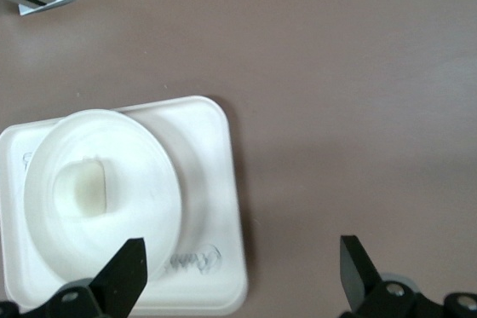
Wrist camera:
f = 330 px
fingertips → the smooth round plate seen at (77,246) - 31 centimetres
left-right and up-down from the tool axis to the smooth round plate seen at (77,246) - 20 centimetres left / 11 centimetres down
